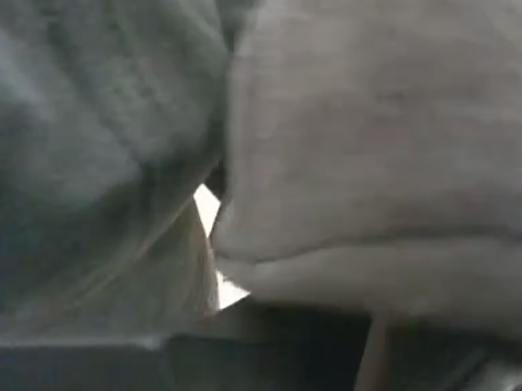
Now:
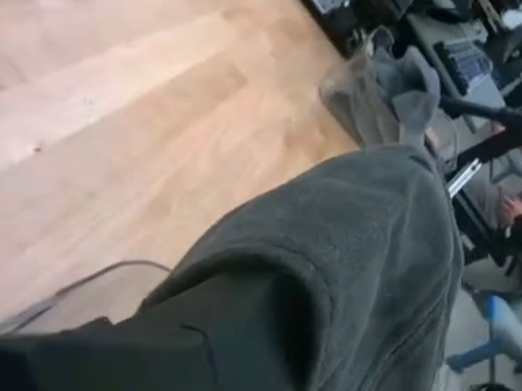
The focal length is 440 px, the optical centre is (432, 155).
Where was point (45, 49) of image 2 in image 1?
out of view
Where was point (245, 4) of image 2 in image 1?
out of view
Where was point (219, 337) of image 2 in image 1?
on the gripper
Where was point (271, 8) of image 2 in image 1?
out of view
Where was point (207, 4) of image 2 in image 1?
out of view
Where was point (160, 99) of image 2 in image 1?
out of view
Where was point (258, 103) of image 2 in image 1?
out of view
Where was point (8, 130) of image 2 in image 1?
out of view
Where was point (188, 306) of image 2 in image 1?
on the gripper
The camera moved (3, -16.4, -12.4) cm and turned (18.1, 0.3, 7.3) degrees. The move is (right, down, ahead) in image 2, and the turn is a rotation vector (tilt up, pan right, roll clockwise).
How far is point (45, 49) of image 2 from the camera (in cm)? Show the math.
Match in image 1: out of view, so can't triangulate
Depth ≈ 34.9 cm
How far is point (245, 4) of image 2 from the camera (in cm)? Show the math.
Match in image 1: out of view, so can't triangulate
Depth ≈ 62.1 cm
